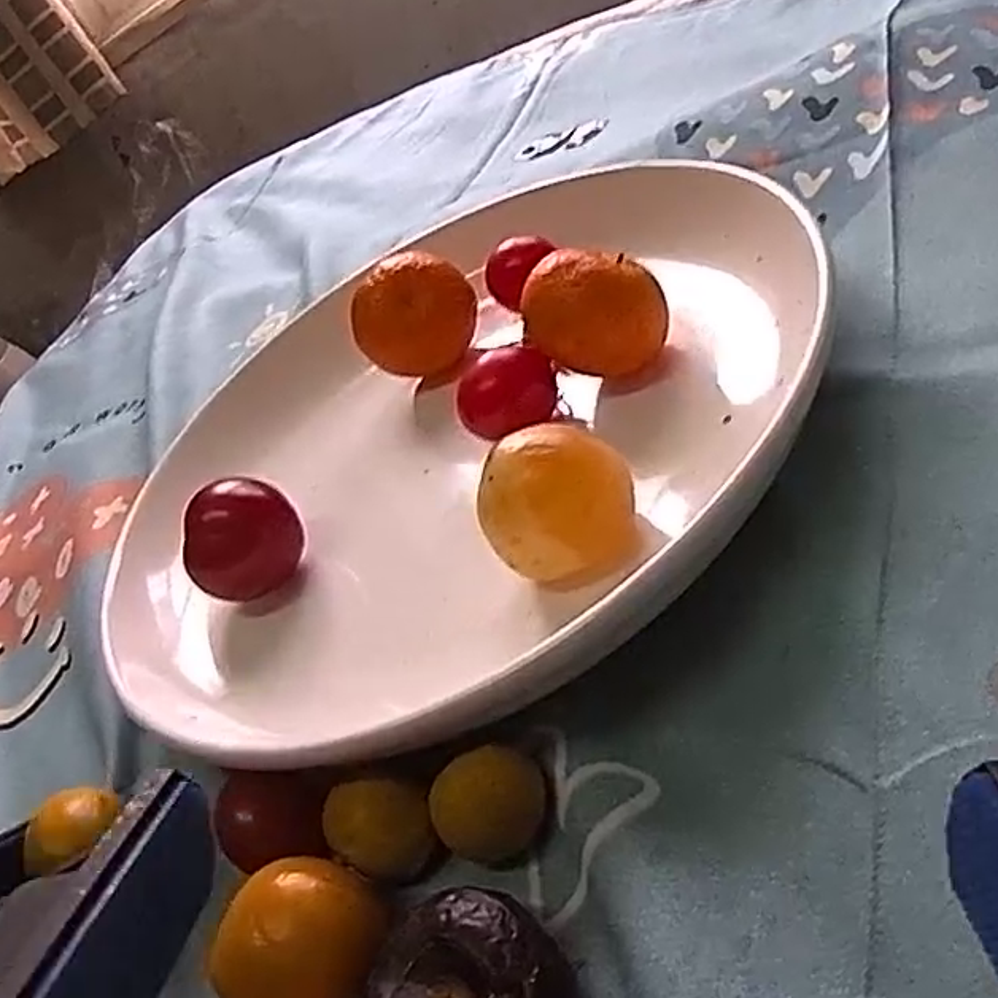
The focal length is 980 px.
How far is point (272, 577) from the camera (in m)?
0.29
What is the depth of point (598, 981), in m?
0.17
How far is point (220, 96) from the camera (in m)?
1.15
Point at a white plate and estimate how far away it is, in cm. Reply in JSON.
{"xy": [402, 638], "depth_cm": 26.5}
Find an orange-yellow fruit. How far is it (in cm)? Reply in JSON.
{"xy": [596, 315], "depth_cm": 28.1}
